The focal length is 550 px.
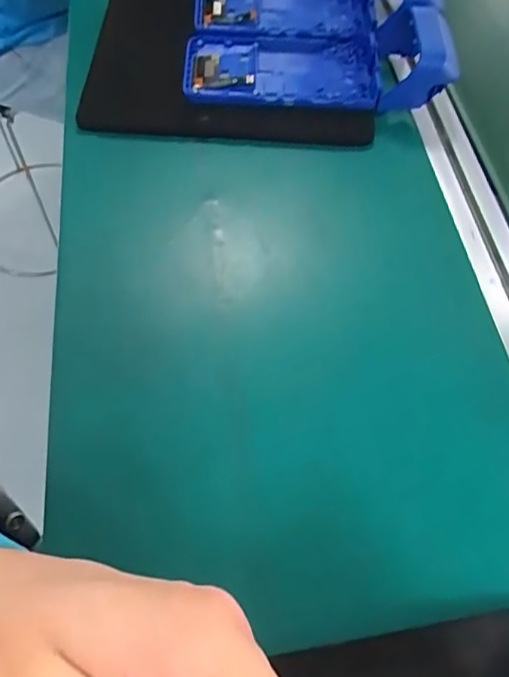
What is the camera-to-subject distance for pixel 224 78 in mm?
464

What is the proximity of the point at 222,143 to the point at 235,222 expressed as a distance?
0.074m

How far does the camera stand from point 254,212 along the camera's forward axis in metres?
0.437

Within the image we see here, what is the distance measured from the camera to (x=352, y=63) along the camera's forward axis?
476 mm

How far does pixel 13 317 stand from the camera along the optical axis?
1.605 metres

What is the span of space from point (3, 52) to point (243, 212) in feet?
2.025

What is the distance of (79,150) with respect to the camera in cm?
44.5

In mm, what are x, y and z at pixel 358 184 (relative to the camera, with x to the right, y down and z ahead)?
(85, -126, 445)

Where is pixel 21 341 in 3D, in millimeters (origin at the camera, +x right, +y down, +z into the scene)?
(-718, 10, 1669)

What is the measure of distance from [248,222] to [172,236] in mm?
61

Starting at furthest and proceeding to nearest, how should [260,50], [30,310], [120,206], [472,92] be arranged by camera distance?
[30,310] → [472,92] → [260,50] → [120,206]

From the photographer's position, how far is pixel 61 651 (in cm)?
12.0

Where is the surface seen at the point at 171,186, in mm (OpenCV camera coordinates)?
(-66, -122, 431)

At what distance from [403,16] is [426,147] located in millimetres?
114

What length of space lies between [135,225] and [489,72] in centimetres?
67.0

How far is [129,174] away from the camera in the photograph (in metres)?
0.436

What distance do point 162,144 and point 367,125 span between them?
174mm

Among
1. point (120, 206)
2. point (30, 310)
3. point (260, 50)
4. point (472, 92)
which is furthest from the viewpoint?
point (30, 310)

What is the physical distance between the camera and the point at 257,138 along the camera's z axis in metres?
0.458

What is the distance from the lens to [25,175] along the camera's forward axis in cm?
138.6

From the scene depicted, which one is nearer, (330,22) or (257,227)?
(257,227)

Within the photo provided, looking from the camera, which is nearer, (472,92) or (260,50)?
(260,50)

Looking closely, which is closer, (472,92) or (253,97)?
(253,97)
